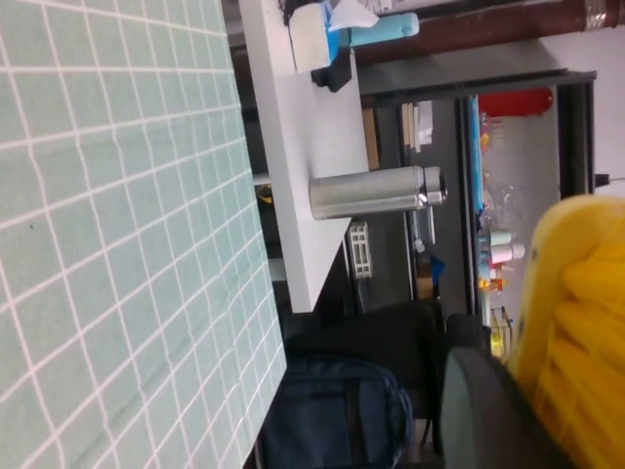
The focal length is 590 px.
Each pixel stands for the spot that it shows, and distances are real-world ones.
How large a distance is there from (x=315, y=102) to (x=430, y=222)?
154.1 centimetres

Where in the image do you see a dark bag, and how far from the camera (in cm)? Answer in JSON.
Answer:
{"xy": [337, 411], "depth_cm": 155.9}

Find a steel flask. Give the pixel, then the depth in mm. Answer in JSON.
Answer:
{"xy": [377, 191], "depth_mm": 1039}

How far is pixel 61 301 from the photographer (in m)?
0.35

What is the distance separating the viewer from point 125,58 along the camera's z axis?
0.45 metres

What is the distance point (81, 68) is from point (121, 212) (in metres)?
0.10

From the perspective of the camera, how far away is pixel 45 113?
0.35 meters

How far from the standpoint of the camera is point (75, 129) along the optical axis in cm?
37.9

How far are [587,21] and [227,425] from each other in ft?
8.01

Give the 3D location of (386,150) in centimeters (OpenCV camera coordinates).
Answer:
(33.9, -40.5, 259.4)

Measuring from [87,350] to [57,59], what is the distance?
0.594 ft

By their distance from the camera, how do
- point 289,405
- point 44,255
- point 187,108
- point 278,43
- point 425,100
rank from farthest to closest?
point 425,100 → point 289,405 → point 278,43 → point 187,108 → point 44,255

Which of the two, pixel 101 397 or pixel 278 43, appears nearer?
pixel 101 397

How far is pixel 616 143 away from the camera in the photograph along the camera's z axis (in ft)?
8.49

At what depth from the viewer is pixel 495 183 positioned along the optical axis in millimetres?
2686

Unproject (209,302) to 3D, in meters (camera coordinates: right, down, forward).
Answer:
(-0.095, 0.057, 0.560)

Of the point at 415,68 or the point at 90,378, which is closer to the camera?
the point at 90,378

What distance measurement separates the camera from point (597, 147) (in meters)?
2.60

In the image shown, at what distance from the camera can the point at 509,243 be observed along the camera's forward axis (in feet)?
8.69
